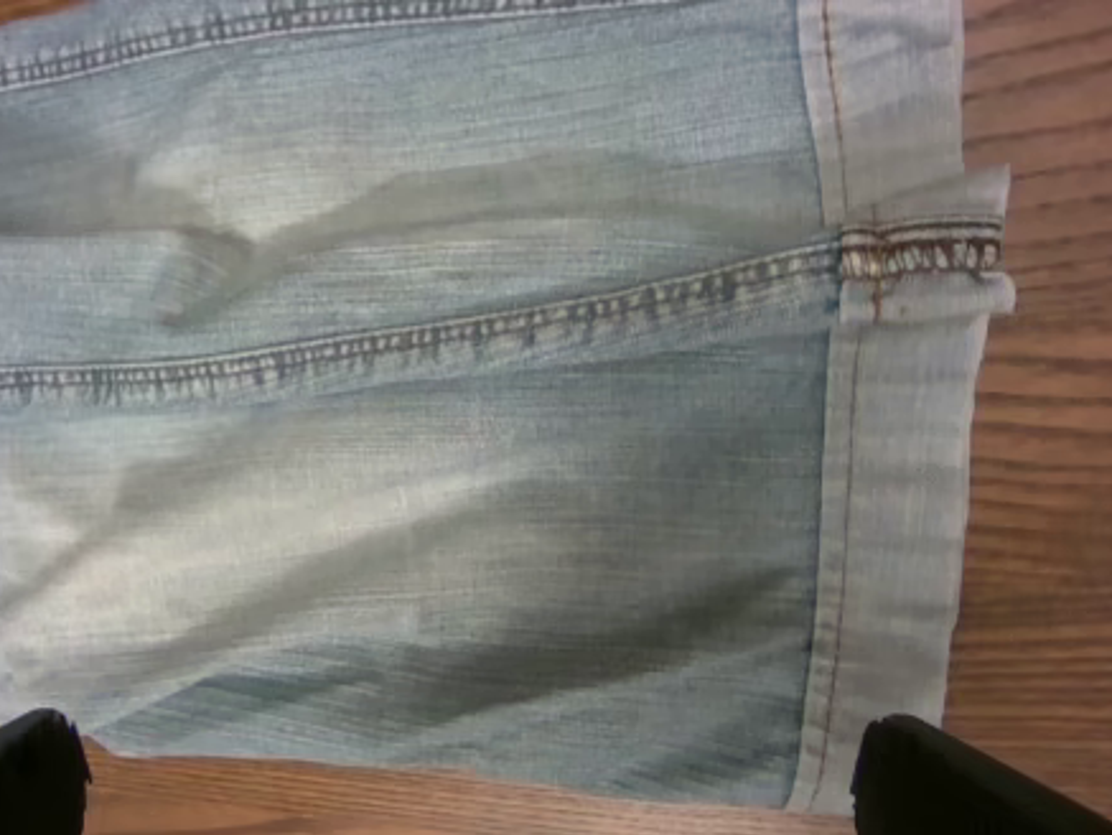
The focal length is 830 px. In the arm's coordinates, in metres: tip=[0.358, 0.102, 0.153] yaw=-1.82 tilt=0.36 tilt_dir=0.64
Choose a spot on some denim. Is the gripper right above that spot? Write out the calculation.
Denim: pixel (319, 367)
Where the gripper would land: (621, 465)
Error right in the image ≈ -0.100 m
Error up in the image ≈ 0.026 m
Image right, in the arm's axes = (cos(yaw), sin(yaw)) = (cos(-1.82), sin(-1.82)) = (-0.247, -0.969)
Image up, in the arm's axes = (-sin(yaw), cos(yaw)) = (0.969, -0.247)
Move = error right × image right + error up × image up = -0.100 × (-0.247, -0.969) + 0.026 × (0.969, -0.247) = (0.050, 0.090) m
Goal = tip + move = (0.358, 0.102) + (0.050, 0.090) = (0.408, 0.192) m
Length of the move = √(0.050² + 0.090²) = 0.103 m
Lined up (within 0.02 m)? 0.103 ≥ 0.02, so no
